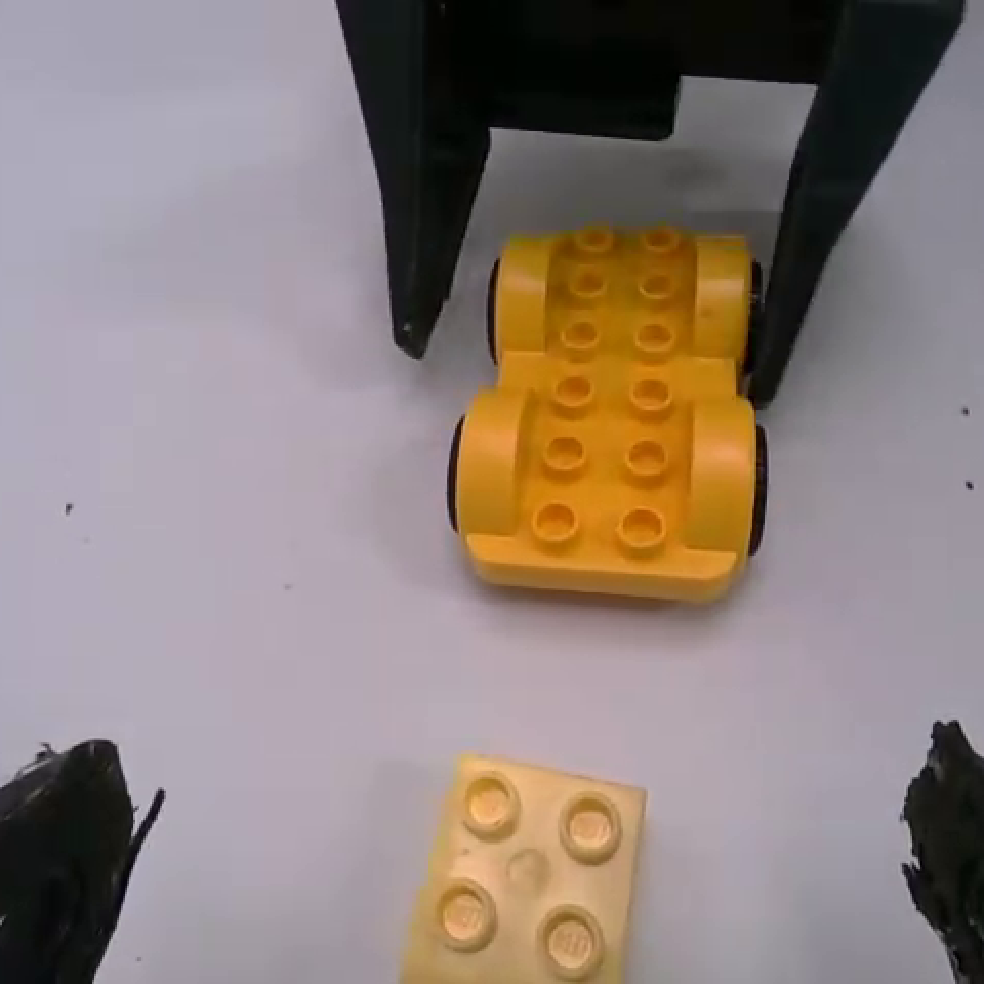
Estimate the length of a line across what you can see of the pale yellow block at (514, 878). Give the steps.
True size ≈ 3.2 cm
Opposite edges: (426, 867), (631, 894)
Size in the image = √((631 - 426)² + (894 - 867)²) = 207 px
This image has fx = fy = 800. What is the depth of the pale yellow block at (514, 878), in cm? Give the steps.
Distance = focal length · true size / size in the image = 800 · 3.2 / 207 = 12.4 cm
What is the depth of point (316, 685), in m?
0.164
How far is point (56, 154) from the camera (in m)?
0.284
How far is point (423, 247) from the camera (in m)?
0.171
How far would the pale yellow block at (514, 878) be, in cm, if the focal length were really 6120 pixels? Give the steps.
Distance = focal length · true size / size in the image = 6120 · 3.2 / 207 = 94.6 cm
